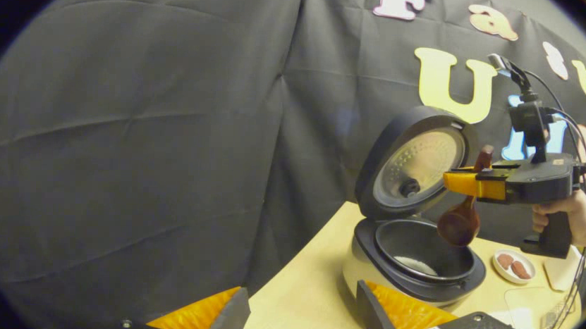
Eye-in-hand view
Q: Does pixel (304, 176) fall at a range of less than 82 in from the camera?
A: yes
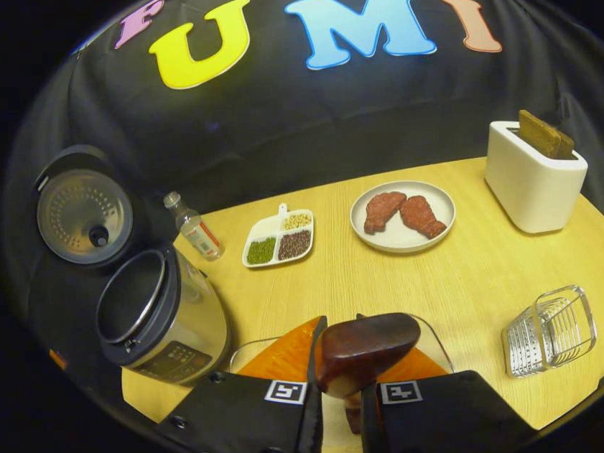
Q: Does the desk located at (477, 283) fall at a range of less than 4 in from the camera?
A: no
